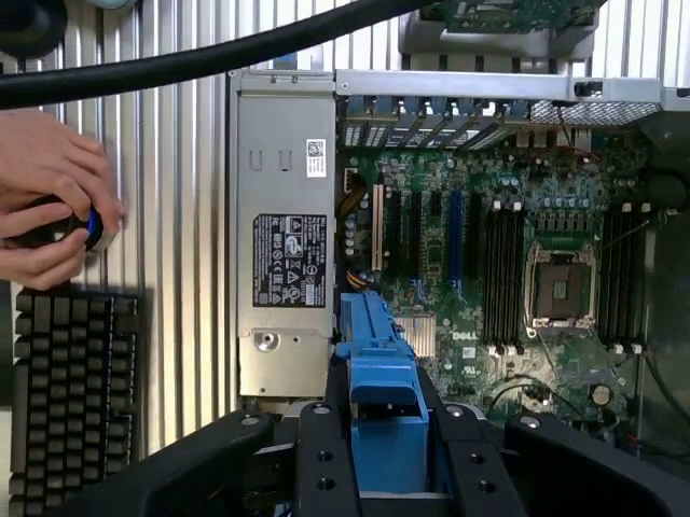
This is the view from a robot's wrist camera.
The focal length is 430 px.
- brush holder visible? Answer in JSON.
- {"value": false}
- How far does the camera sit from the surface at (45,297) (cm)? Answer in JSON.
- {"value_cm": 42.9}
